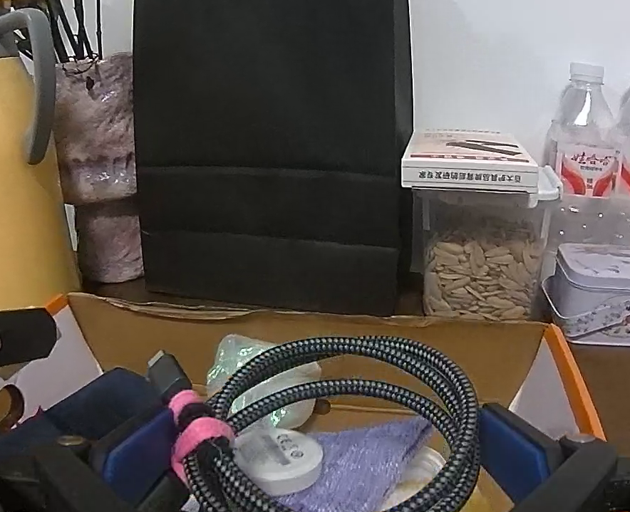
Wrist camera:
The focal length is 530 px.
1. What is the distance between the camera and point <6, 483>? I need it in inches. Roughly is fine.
3 inches.
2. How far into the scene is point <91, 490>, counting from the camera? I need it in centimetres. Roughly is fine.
7 centimetres.
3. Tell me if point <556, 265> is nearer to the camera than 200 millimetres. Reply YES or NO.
NO.
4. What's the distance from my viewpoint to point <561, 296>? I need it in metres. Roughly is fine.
0.41 metres.
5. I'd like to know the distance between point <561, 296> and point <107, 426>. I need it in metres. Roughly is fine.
0.35 metres.
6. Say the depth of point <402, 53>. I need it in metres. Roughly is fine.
0.40 metres.
